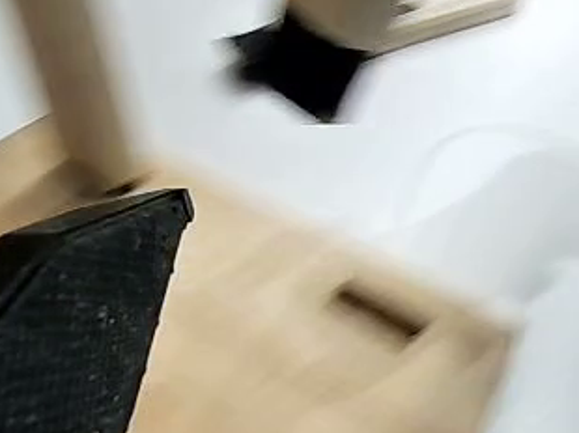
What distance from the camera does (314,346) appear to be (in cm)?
21.2

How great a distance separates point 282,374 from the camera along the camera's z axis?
206mm

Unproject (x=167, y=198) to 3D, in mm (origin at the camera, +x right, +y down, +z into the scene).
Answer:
(-19, -3, 96)

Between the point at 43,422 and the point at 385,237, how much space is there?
214 mm

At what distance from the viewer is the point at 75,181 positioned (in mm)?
260

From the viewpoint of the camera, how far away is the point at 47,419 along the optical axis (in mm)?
69

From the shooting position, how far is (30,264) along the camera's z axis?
0.068 meters

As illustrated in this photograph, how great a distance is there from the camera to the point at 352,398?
0.199m

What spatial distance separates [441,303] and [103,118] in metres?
0.151

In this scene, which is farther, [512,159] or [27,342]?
[512,159]

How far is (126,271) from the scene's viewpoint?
84 millimetres

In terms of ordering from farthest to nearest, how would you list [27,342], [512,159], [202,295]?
[512,159]
[202,295]
[27,342]

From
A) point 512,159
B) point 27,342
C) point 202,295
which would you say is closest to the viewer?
point 27,342

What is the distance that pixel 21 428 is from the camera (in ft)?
0.213

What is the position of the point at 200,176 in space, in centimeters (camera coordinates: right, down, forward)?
(-4.0, -1.9, 26.9)

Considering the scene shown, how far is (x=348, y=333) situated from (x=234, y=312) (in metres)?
0.044

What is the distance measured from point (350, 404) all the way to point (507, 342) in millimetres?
64

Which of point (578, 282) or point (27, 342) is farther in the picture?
point (578, 282)

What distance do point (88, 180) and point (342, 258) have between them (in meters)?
0.112

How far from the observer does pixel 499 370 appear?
7.91 inches

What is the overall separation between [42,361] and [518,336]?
184mm

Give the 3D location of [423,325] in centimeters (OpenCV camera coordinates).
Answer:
(5.1, 4.2, 21.5)
